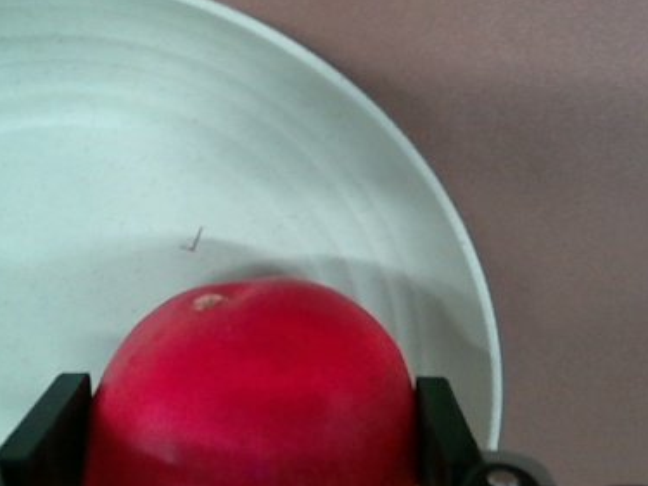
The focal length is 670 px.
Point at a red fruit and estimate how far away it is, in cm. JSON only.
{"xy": [253, 448], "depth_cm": 12.1}
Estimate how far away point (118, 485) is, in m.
0.127
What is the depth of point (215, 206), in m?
0.176
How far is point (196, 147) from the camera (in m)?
0.172
